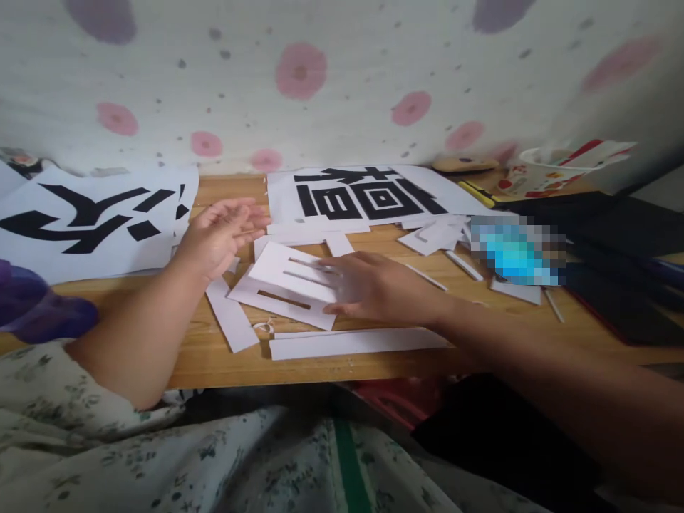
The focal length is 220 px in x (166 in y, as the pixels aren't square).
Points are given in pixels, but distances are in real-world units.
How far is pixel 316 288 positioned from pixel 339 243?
0.156 m

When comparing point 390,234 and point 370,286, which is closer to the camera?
point 370,286

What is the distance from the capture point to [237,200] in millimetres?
244

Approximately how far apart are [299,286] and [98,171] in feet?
2.086

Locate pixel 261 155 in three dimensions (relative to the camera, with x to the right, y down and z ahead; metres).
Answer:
(-0.188, -0.322, 0.510)

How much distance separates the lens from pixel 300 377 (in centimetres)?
23.1

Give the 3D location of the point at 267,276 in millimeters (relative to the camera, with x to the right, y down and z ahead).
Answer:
(-80, 29, 234)

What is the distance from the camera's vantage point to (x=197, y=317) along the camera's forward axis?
0.252 m

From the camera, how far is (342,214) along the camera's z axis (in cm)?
45.9

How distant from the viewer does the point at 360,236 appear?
0.418 metres

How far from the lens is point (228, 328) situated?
0.246 metres

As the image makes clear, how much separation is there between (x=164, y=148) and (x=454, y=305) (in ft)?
2.110

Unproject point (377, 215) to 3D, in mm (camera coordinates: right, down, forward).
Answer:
(63, -106, 471)

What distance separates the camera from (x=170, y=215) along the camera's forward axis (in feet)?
1.215

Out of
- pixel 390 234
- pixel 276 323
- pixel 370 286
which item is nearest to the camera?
pixel 370 286

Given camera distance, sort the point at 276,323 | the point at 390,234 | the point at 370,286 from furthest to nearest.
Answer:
the point at 390,234 > the point at 276,323 > the point at 370,286

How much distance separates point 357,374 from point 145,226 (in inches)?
17.64

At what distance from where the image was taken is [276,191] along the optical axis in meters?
0.490

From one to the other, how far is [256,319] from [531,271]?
15.73 inches

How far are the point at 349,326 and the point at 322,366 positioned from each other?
6.5cm

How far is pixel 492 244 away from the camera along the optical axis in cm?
44.2

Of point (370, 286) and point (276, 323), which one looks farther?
point (276, 323)
